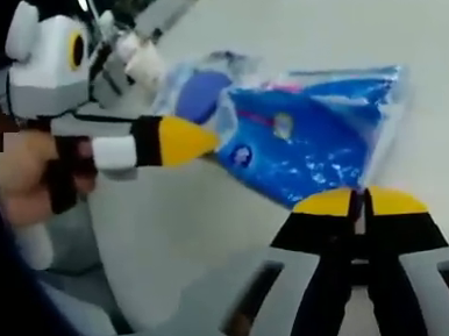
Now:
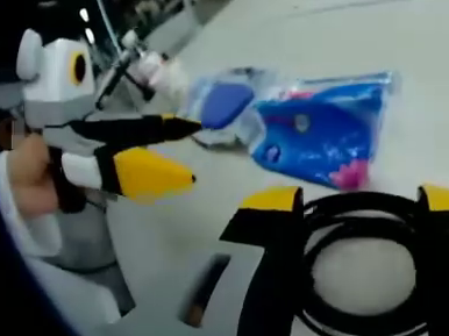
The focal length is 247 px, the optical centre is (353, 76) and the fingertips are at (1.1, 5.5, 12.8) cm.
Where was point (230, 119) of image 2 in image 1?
[208, 113]
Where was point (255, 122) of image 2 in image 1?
[226, 113]
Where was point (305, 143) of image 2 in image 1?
[283, 148]
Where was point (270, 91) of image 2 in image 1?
[250, 80]
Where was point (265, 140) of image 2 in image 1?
[236, 137]
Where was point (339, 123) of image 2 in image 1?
[327, 128]
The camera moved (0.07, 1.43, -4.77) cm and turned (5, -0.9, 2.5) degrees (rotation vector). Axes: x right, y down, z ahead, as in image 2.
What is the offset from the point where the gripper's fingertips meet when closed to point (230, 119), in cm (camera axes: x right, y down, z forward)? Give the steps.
Same point in image 1: (208, 113)
Lens distortion: too large to triangulate
Depth ≈ 27.5 cm
Right of the camera ≈ -15.2 cm
Down from the camera ≈ 5.2 cm
From the fingertips = (right, down, depth) − fingertips = (-15.2, 5.2, 27.5) − (1.1, 5.5, 12.8) = (-16.3, -0.3, 14.7) cm
If I closed now, would that point be between the fingertips? no
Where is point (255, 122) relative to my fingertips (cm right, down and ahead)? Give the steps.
Same point in image 1: (226, 113)
Lens distortion: large, but it mostly cancels out here
Without the rotation = (226, 113) rotated by (-5, 0.9, -2.5) degrees = (231, 141)
Parallax in x = 231 − 255 = -24 px
Pixels from centre = 231 − 353 = -122 px
Depth = (focal length × move right − pixels from centre × move ahead) ÷ parallax = (247 × 0.07 − (-122) × (-4.77)) ÷ (-24) = (17.29 − 581.94) ÷ (-24) = -564.65 ÷ (-24) = 23.5 cm
Right of the camera ≈ -10.1 cm
Down from the camera ≈ 4.7 cm
From the fingertips = (right, down, depth) − fingertips = (-10.1, 4.7, 23.5) − (1.1, 5.5, 12.8) = (-11.2, -0.8, 10.7) cm
If I closed now, would that point be between the fingertips? no
